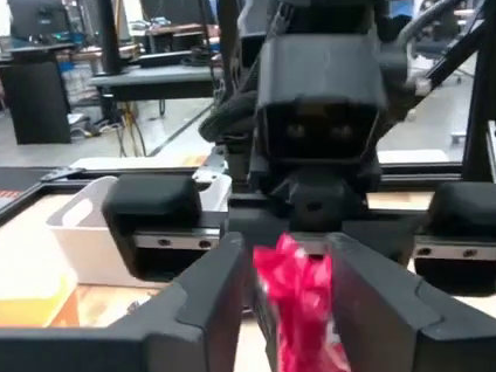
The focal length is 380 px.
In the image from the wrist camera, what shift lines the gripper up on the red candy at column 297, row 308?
right 0.3 cm, then down 1.3 cm
